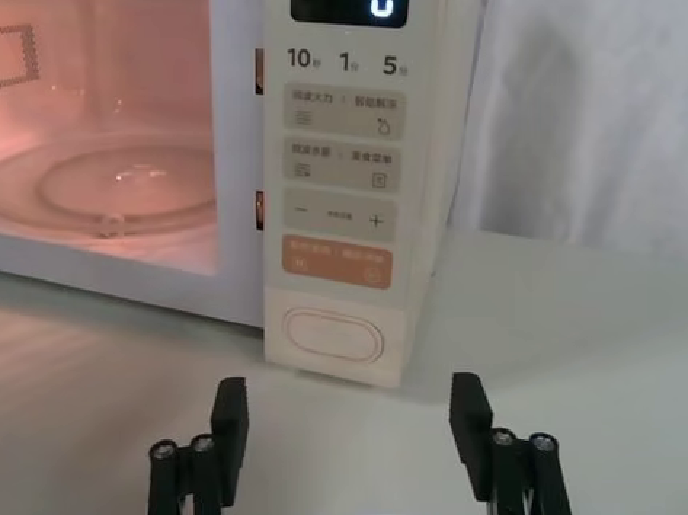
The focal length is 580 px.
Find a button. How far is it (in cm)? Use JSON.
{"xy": [326, 336], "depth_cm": 31.7}
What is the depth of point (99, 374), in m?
0.339
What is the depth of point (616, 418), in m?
0.324
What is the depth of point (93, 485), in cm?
27.0
